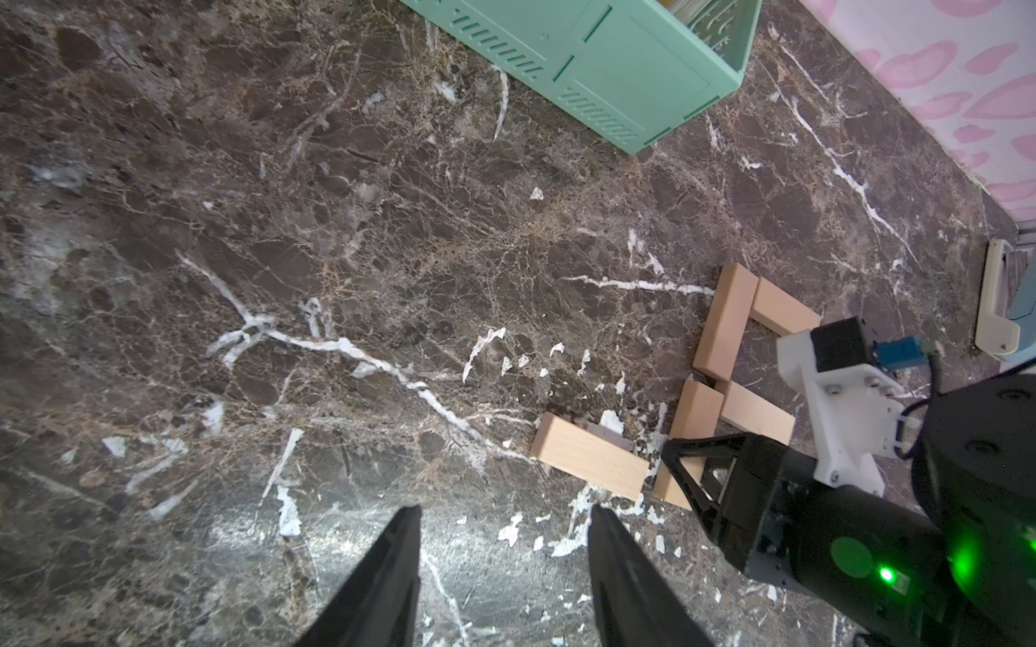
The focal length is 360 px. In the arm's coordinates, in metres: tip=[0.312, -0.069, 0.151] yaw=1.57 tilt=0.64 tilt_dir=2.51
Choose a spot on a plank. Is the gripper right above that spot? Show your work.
Plank: at (566, 446)
Where the gripper would land: (416, 419)
Offset right in the image ≈ 0.096 m
Offset up in the image ≈ -0.021 m
Image right, in the arm's axes = (cos(yaw), sin(yaw)) = (cos(1.57), sin(1.57)) = (0.001, 1.000)
Image up, in the arm's axes = (-sin(yaw), cos(yaw)) = (-1.000, 0.001)
Move = offset right · image right + offset up · image up = 0.096 · (0.001, 1.000) + (-0.021) · (-1.000, 0.001) = (0.021, 0.096) m
Target = tip + move = (0.312, -0.069) + (0.021, 0.096) = (0.333, 0.027) m
Length of the move = √(0.021² + 0.096²) = 0.098 m
Lined up (within 0.02 m)? 0.098 ≥ 0.02, so no
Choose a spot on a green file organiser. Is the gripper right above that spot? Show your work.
Green file organiser: at (631, 70)
Where the gripper would land: (416, 419)
Offset right in the image ≈ 0.111 m
Offset up in the image ≈ 0.192 m
Image right, in the arm's axes = (cos(yaw), sin(yaw)) = (cos(1.57), sin(1.57)) = (0.001, 1.000)
Image up, in the arm's axes = (-sin(yaw), cos(yaw)) = (-1.000, 0.001)
Move = offset right · image right + offset up · image up = 0.111 · (0.001, 1.000) + 0.192 · (-1.000, 0.001) = (-0.192, 0.111) m
Target = tip + move = (0.312, -0.069) + (-0.192, 0.111) = (0.120, 0.042) m
Length of the move = √((-0.192)² + 0.111²) = 0.222 m
Lined up (within 0.02 m)? 0.222 ≥ 0.02, so no
